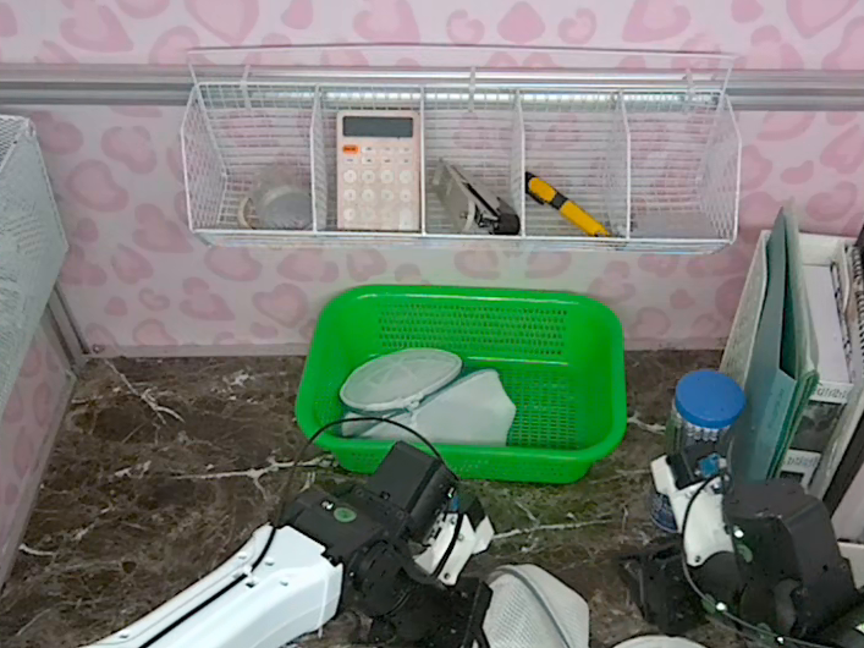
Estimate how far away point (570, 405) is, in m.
1.164
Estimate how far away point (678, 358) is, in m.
1.226
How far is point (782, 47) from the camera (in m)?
0.961
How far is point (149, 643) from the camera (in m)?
0.497
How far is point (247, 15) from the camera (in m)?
0.930
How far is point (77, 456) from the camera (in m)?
1.134
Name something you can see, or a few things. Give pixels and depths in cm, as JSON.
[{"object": "metal clips in shelf", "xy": [469, 208], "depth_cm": 90.9}, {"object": "yellow black utility knife", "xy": [539, 188], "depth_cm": 100.8}, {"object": "white calculator", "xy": [379, 190], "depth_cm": 96.4}, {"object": "round metal tin", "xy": [284, 206], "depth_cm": 94.6}, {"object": "green plastic basket", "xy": [510, 380], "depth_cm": 119.7}]
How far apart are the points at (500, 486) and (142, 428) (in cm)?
46.1
